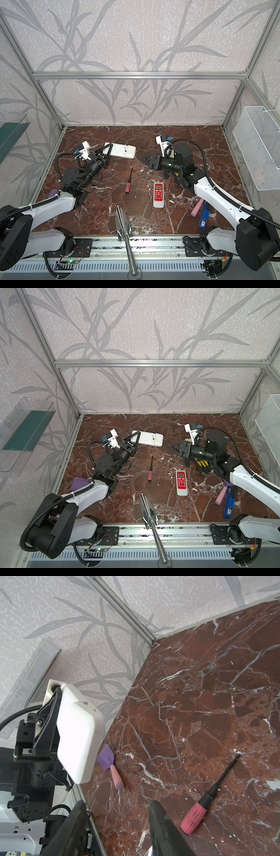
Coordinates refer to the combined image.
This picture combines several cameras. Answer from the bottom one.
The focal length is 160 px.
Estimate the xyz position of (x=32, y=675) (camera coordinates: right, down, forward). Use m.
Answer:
(-0.353, -0.125, 0.472)

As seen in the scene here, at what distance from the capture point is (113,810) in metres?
0.460

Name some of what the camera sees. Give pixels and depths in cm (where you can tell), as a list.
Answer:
- marble table (237, 697): 36.6 cm
- small spatula (116, 778): 47.5 cm
- screwdriver (210, 796): 30.1 cm
- clear shelf (28, 685)

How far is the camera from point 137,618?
2.426 feet

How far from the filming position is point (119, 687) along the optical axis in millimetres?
782

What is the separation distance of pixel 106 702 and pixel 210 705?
0.487 meters

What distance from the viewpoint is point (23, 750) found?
0.194 metres

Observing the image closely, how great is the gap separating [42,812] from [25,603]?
649mm

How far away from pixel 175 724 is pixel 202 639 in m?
0.273

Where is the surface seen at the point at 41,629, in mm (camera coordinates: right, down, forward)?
(-380, -313, 557)

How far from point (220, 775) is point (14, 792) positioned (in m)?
0.372

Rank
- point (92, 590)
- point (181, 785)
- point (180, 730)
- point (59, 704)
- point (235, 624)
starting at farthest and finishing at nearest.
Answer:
point (92, 590) > point (235, 624) > point (180, 730) > point (181, 785) > point (59, 704)

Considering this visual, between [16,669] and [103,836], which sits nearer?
[103,836]

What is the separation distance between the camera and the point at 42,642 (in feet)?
1.622

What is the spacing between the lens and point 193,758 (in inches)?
14.42

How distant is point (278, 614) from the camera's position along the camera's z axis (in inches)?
15.32

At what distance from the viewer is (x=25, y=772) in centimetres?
24.3
